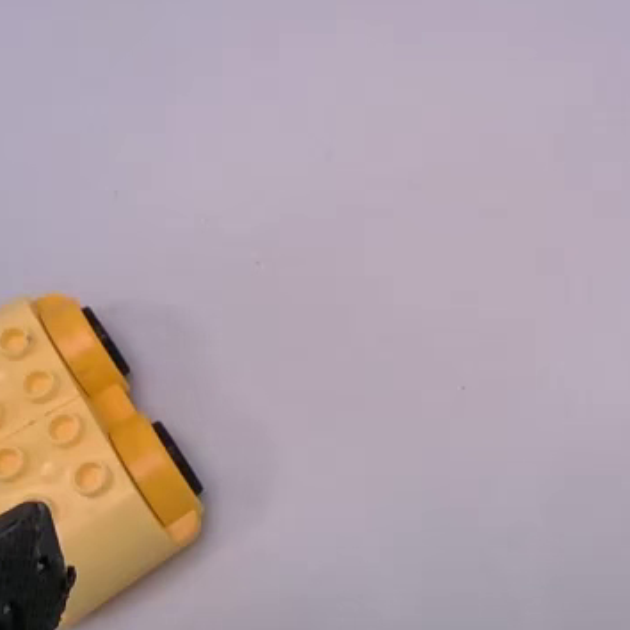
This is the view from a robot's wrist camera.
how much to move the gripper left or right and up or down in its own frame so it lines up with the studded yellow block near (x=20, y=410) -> left by 0.105 m, down by 0.042 m
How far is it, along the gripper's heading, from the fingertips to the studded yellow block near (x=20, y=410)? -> 0.086 m
